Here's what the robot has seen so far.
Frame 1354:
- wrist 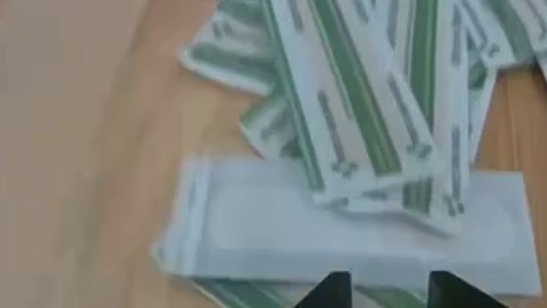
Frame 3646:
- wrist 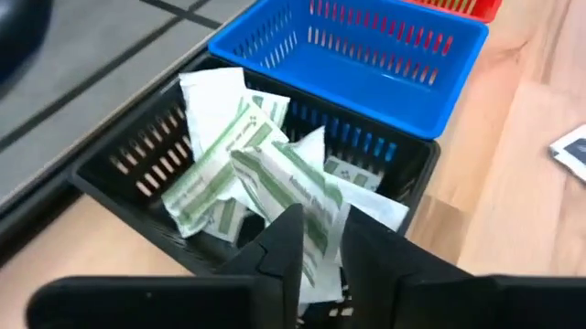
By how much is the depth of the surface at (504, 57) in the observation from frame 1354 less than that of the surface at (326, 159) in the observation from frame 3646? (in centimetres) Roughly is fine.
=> 4
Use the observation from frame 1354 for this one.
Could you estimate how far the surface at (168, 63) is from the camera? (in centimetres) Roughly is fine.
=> 16
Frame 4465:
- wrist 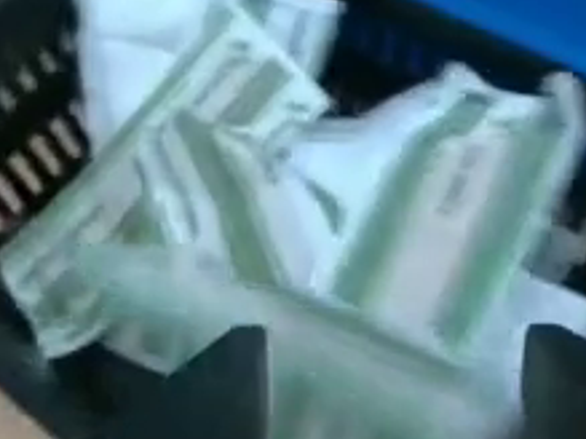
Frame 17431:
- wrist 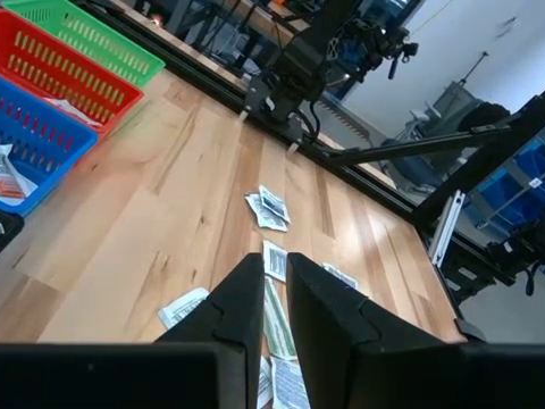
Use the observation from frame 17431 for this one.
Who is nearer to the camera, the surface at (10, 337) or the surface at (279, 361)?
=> surface at (10, 337)
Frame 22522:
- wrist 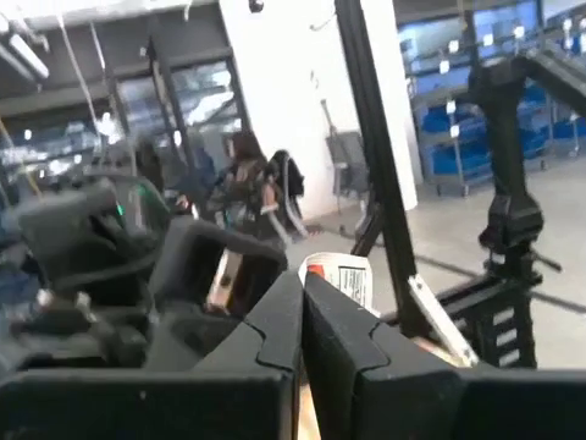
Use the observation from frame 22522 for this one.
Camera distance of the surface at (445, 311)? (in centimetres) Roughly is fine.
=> 70
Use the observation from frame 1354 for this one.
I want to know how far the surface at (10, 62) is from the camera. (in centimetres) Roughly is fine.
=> 16
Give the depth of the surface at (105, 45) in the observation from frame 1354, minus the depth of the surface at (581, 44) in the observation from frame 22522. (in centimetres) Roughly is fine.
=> -414
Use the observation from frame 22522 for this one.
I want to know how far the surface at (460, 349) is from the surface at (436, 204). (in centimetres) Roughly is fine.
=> 419
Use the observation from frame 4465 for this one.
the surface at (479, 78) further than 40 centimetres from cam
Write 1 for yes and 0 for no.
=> 0
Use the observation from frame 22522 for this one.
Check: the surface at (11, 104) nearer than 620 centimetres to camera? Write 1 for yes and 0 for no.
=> 1
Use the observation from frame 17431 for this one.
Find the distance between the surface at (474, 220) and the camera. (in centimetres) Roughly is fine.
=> 408
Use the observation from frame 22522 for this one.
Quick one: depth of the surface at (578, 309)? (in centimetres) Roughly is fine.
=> 215
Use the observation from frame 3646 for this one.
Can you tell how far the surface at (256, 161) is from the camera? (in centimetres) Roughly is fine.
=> 15
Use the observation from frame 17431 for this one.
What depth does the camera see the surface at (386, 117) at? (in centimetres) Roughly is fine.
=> 422
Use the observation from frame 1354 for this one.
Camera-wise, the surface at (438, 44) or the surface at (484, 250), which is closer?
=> surface at (484, 250)
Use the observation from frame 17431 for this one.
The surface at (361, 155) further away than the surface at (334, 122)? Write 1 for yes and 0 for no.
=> 0
